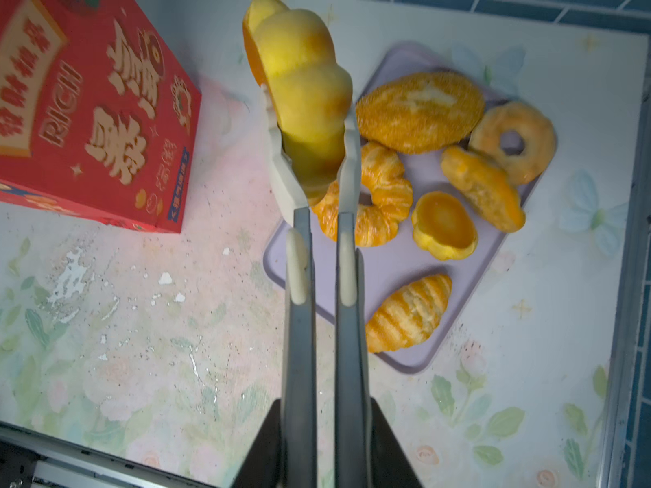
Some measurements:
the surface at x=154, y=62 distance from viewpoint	0.32 m
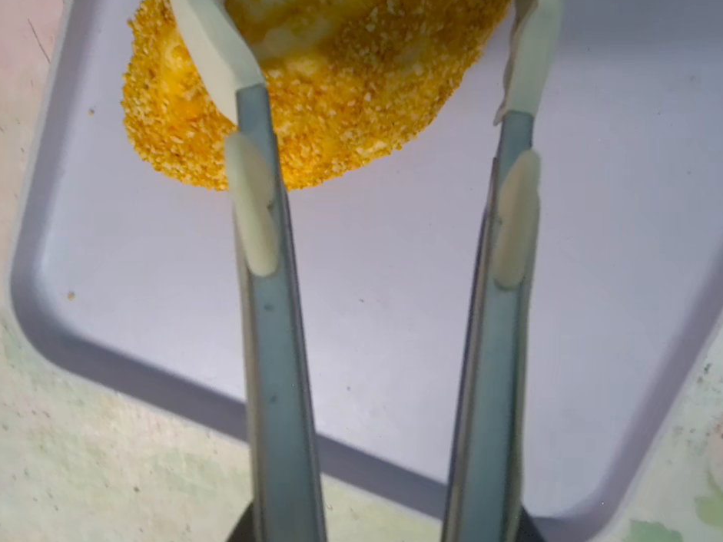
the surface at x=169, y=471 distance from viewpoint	0.25 m
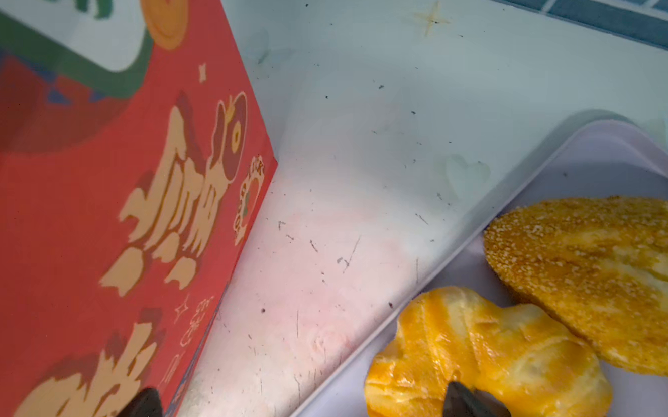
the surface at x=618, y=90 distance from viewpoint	0.29 m
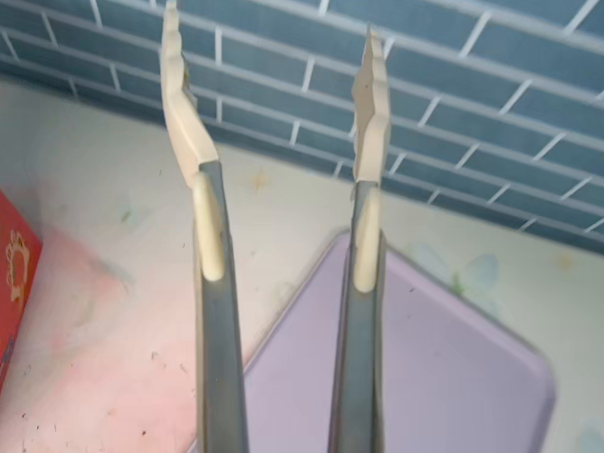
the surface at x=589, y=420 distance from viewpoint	0.42 m
